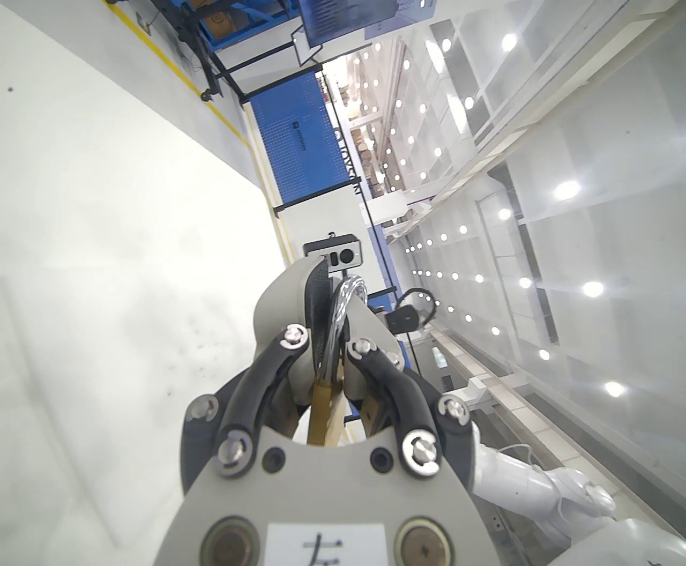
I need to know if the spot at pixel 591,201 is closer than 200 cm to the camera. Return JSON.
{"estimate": false}
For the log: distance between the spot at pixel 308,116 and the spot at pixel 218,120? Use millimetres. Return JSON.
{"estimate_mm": 1246}
